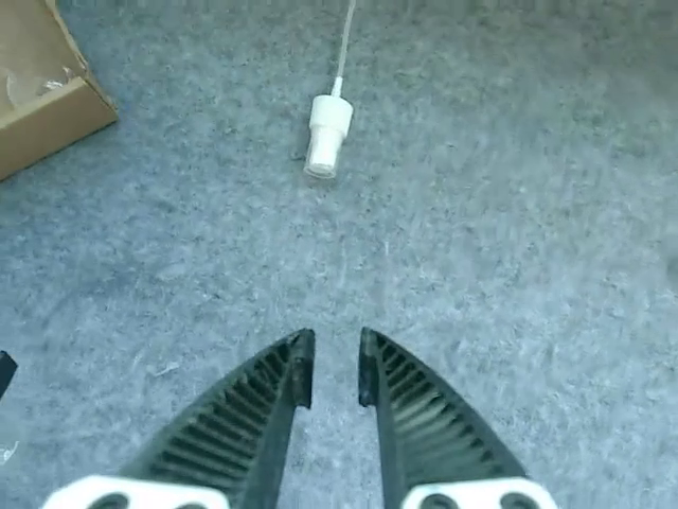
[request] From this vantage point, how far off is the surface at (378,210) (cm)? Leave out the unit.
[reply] 27.1
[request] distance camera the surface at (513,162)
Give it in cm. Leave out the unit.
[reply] 28.3
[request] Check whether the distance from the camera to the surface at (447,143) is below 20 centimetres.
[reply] no
